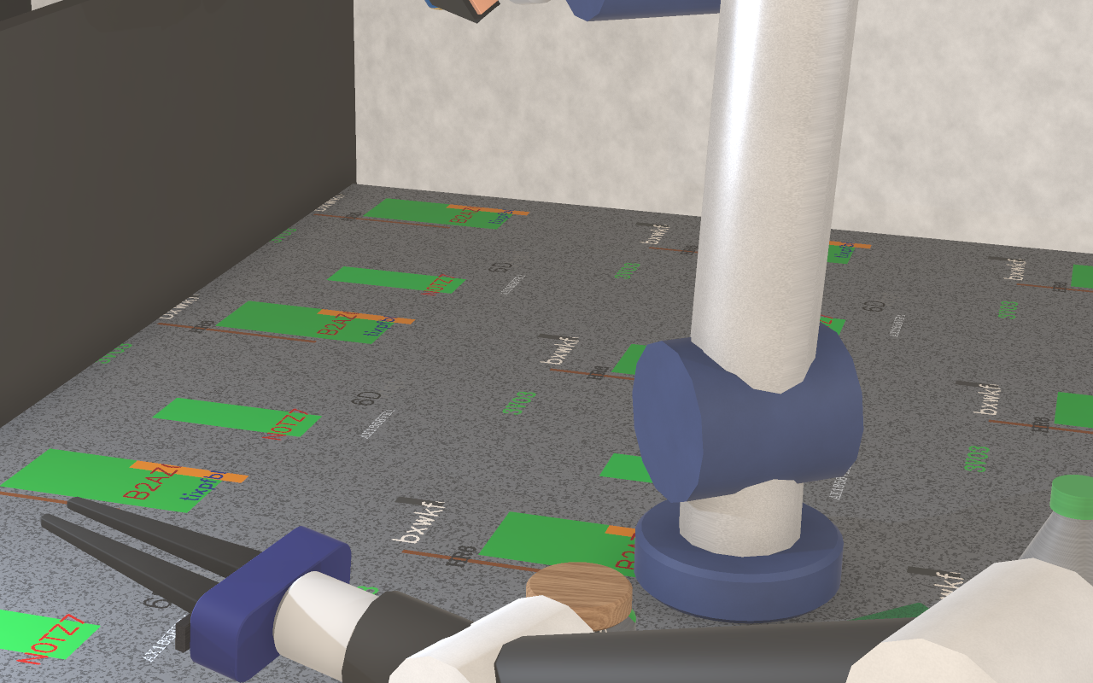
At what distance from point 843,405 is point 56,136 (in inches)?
27.39

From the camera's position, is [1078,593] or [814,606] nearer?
[1078,593]

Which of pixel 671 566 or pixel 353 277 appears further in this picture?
pixel 353 277

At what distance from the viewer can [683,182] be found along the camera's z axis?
4.136 metres

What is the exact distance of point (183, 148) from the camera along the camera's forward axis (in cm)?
179.4

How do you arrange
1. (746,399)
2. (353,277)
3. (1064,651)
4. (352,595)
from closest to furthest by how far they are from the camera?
(1064,651) → (352,595) → (746,399) → (353,277)

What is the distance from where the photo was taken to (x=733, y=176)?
3.860 feet

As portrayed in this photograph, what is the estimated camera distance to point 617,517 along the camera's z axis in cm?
140.2

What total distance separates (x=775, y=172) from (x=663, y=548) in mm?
267

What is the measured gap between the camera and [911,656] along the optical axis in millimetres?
647

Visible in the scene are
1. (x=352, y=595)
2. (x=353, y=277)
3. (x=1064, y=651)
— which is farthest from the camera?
(x=353, y=277)

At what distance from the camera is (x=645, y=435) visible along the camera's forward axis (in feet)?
4.227

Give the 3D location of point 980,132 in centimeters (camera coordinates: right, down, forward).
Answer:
(81.0, -38.9, 367.9)

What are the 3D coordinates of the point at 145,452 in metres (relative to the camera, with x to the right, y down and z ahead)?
(-0.305, 0.084, 1.499)

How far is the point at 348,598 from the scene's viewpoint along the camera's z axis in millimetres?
943

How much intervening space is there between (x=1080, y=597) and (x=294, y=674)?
62.0cm

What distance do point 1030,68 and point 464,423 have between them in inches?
90.62

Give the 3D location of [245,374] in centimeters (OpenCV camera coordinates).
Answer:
(-25.3, 2.8, 165.6)

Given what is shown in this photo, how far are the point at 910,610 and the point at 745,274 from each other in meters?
0.233

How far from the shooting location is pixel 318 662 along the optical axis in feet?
3.086

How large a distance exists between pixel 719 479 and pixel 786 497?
0.061 m

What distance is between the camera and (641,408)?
4.232 ft
